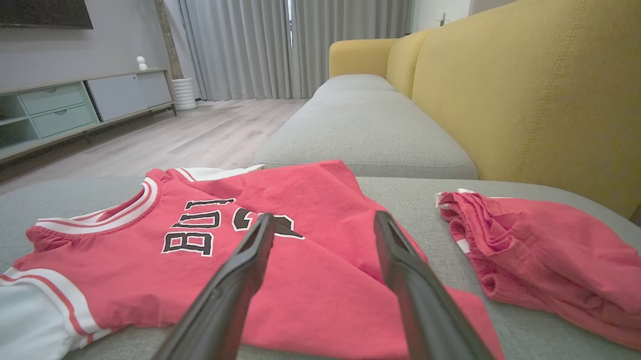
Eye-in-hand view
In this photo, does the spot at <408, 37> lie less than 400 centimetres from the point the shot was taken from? Yes.
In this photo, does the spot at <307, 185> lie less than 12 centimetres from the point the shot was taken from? No.
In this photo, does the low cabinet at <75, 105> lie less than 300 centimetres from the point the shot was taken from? Yes.
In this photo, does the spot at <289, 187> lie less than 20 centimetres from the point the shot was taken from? No.
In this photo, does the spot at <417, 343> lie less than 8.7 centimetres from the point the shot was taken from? Yes.
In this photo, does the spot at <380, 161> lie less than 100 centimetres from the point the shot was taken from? Yes.
